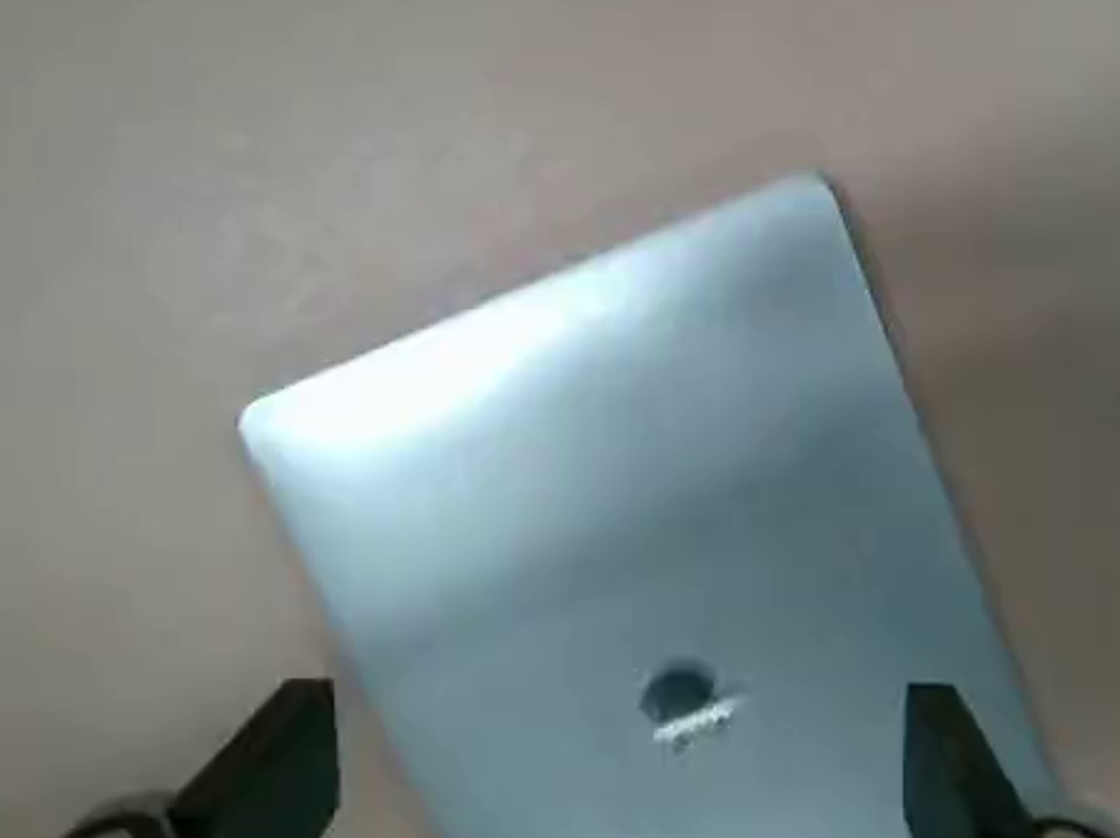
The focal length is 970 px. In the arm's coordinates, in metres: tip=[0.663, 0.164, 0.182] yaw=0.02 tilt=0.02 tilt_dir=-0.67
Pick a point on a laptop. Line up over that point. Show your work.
Laptop: pixel (627, 532)
Going straight down, the gripper lands at: (654, 460)
Offset right in the picture ≈ -0.009 m
Offset up in the picture ≈ -0.025 m
Picture right, in the arm's axes = (cos(yaw), sin(yaw)) = (cos(0.02), sin(0.02)) = (1.000, 0.020)
Picture up, in the arm's axes = (-sin(yaw), cos(yaw)) = (-0.020, 1.000)
Move = offset right · picture right + offset up · picture up = -0.009 · (1.000, 0.020) + (-0.025) · (-0.020, 1.000) = (-0.008, -0.025) m
Goal = tip + move = (0.663, 0.164) + (-0.008, -0.025) = (0.655, 0.139) m
Length of the move = √((-0.008)² + (-0.025)²) = 0.026 m
Lined up before moving (within 0.02 m)? 0.026 ≥ 0.02, so no
